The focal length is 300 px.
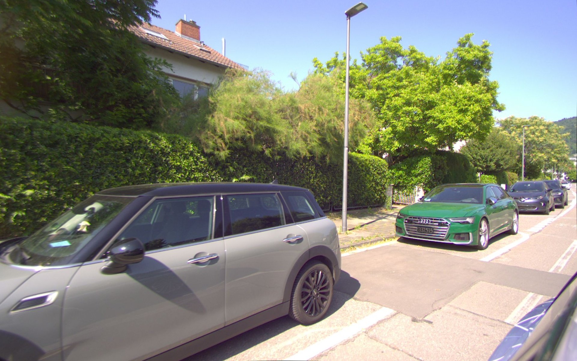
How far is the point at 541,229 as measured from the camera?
8955mm

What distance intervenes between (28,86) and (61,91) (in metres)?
0.91

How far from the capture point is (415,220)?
279 inches

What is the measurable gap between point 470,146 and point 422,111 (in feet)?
65.2

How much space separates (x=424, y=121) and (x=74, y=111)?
15116 millimetres

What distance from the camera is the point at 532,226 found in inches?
377

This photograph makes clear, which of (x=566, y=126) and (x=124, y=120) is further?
(x=566, y=126)

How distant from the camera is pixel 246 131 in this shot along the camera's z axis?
7984 mm

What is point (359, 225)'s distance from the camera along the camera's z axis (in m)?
8.48

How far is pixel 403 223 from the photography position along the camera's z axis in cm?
721

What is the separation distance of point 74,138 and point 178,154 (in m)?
2.01

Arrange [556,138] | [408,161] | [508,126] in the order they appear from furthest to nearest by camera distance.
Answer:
[508,126], [556,138], [408,161]

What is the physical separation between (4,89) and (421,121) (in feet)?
55.0

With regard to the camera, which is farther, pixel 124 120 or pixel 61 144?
pixel 124 120

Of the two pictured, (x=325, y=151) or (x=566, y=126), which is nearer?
(x=325, y=151)

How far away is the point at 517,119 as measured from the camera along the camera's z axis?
4069 cm

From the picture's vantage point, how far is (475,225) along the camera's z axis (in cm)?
625

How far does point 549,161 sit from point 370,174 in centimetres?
4217

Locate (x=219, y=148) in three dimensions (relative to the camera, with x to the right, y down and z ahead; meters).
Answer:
(-1.65, -0.71, 7.54)

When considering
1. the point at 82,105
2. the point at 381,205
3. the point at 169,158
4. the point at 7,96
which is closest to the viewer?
the point at 169,158

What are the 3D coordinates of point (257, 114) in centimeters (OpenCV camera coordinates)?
(-69, -155, 764)

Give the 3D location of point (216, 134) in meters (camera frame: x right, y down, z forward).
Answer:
(-1.74, -1.04, 7.68)

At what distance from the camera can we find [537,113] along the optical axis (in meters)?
40.4
